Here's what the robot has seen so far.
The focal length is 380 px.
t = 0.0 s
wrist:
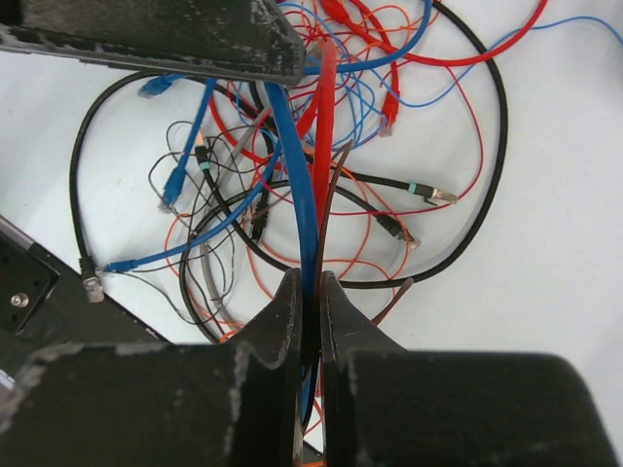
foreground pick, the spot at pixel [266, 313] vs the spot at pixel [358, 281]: the spot at pixel [266, 313]
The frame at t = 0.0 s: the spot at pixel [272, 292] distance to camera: 13.8 in
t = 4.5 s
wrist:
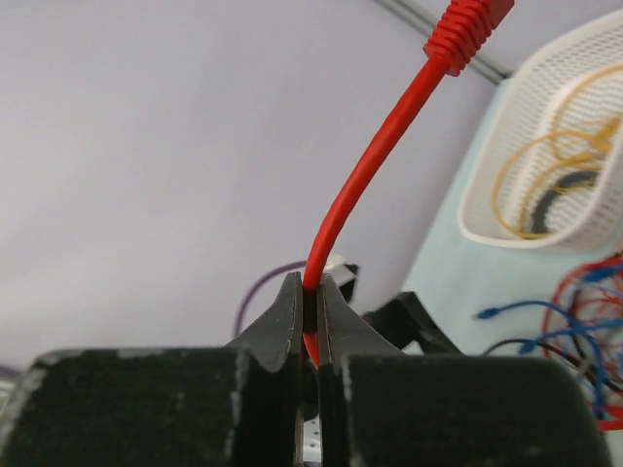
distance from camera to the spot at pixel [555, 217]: 22.3 in
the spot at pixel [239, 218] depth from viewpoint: 31.5 in
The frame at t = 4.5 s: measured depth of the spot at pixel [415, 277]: 33.1 in
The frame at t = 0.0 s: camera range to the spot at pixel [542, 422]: 1.2 in
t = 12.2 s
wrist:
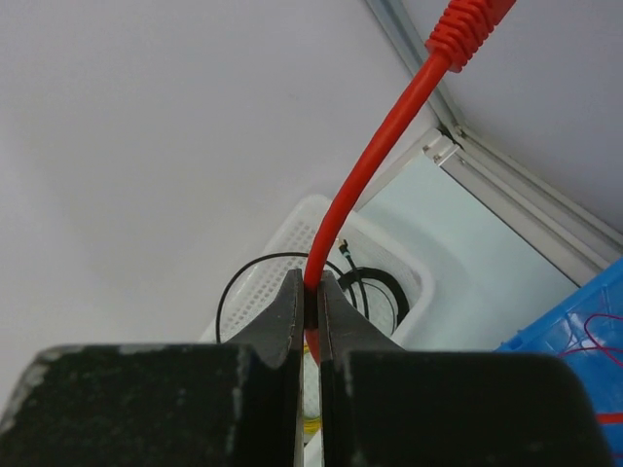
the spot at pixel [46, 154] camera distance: 16.9 in
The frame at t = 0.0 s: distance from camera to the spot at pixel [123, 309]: 14.3 in
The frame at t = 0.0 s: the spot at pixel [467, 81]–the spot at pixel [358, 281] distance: 8.1 in
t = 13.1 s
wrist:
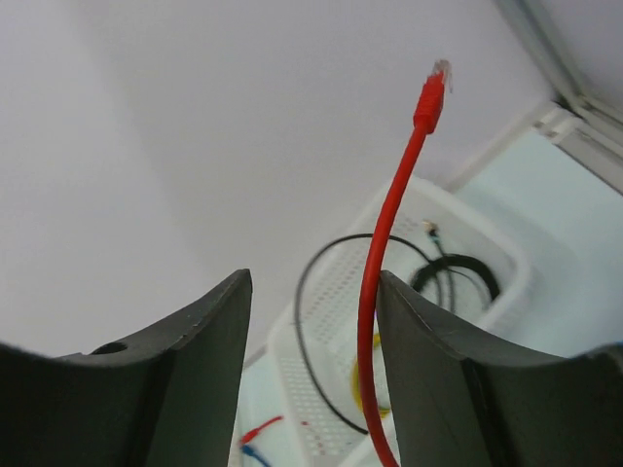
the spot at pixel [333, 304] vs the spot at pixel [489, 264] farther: the spot at pixel [333, 304]
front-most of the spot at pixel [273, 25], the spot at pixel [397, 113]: the spot at pixel [273, 25]
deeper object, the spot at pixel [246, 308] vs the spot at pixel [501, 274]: the spot at pixel [501, 274]
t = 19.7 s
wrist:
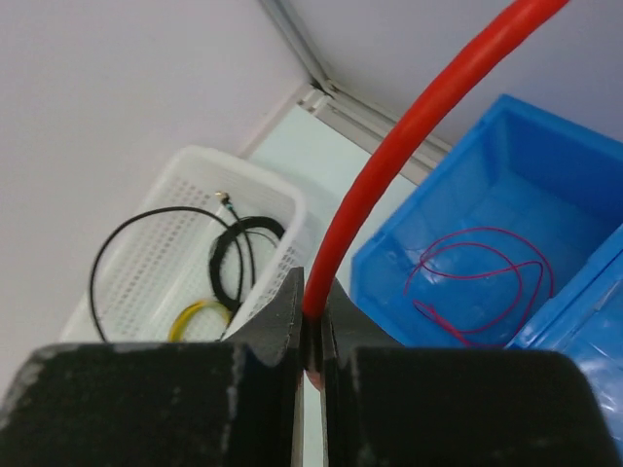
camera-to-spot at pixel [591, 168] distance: 12.3 in
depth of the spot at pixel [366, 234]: 18.9 in
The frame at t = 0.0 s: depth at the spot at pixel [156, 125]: 14.3 in
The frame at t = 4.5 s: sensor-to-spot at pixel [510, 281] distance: 23.7 in
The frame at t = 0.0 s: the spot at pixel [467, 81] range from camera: 13.4 in
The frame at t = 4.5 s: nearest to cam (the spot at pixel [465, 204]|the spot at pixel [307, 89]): the spot at pixel [465, 204]
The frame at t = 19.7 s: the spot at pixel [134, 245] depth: 21.5 in
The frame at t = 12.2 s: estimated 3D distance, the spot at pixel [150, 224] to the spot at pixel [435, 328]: 16.4 in
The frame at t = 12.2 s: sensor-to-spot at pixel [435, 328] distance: 19.1 in
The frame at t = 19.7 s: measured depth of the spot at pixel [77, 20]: 16.7 in
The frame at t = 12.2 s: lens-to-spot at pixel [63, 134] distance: 16.7 in
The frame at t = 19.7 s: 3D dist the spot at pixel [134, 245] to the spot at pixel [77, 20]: 11.2 in
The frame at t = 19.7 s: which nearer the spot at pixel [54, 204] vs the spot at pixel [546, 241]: the spot at pixel [546, 241]
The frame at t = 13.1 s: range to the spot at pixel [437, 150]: 22.5 in
